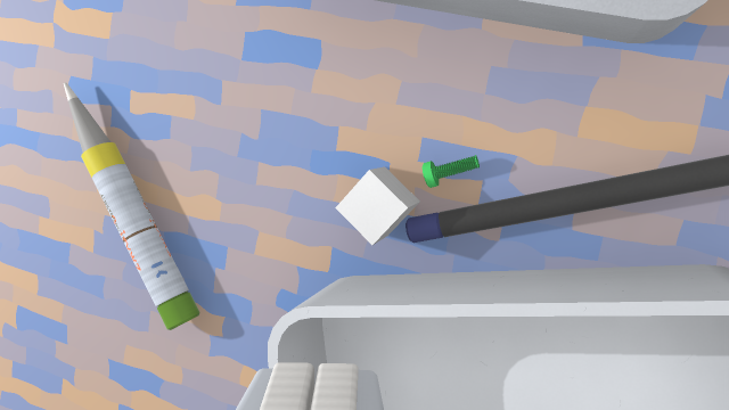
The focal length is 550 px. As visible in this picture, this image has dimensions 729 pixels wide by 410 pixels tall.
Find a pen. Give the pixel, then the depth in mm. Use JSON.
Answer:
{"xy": [573, 199], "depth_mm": 183}

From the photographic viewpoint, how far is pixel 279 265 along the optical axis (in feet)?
0.763

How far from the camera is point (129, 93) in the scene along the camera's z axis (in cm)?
24.7

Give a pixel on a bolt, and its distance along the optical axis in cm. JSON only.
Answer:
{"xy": [447, 170], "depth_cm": 19.8}

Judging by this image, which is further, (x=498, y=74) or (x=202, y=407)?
(x=202, y=407)

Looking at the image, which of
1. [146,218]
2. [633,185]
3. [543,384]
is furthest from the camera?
[146,218]

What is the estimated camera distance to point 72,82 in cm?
25.6

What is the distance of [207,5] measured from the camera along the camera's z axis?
0.229 metres

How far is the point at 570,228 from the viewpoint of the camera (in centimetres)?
19.3

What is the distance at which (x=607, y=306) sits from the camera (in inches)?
6.02

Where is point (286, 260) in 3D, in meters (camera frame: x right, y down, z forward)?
(-0.033, 0.023, 0.231)

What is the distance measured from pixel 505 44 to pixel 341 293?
0.343 feet

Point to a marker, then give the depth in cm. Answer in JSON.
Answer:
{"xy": [132, 219], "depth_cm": 23.8}

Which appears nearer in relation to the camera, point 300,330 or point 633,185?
point 633,185

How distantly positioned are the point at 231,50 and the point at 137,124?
58 millimetres

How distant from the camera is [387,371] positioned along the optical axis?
0.219m

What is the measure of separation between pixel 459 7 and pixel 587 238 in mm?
90

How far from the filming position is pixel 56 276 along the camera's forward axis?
274mm

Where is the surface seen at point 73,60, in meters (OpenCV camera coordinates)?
(-0.134, -0.067, 0.255)

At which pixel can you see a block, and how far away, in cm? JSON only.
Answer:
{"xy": [377, 204], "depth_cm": 19.5}

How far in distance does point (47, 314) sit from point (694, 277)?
28.6 cm
